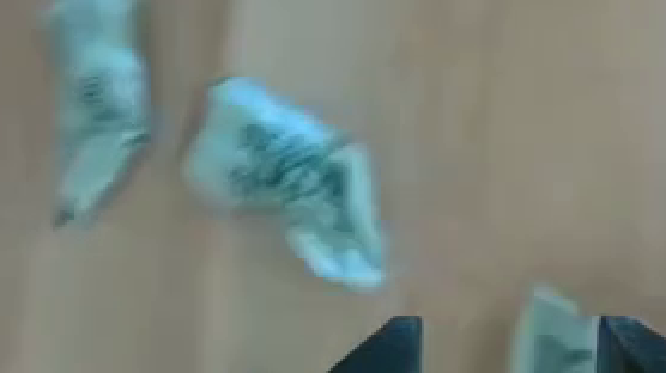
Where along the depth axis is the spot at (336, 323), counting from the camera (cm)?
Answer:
15.9 centimeters
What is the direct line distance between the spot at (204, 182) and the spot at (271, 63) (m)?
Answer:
0.029 meters
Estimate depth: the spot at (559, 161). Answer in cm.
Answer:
15.0 centimeters
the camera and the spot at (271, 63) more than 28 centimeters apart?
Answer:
No
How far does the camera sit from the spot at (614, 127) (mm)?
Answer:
147 millimeters
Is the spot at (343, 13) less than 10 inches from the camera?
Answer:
Yes
